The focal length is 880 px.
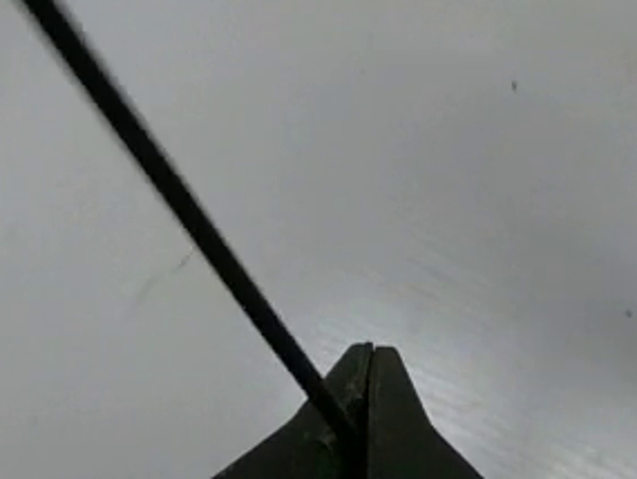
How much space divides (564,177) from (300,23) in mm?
162

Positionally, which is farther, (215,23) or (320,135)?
(215,23)

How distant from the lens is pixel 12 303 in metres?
0.442

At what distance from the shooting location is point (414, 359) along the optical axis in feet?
1.119

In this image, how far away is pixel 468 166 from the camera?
36.5cm

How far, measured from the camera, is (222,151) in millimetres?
425

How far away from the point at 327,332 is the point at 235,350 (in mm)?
43

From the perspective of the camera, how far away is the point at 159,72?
18.21 inches

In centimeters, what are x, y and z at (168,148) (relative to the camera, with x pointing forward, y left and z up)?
(43.8, 7.2, 4.4)

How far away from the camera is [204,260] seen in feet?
1.321

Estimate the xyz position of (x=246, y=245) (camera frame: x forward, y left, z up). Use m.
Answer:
(0.397, 0.031, -0.003)

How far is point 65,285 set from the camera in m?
0.432

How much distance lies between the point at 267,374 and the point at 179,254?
0.257ft

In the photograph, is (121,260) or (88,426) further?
(121,260)

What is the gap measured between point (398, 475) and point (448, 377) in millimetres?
248

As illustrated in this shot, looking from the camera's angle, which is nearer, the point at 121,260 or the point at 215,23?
the point at 121,260

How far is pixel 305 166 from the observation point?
0.401 metres

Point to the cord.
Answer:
[74,63]
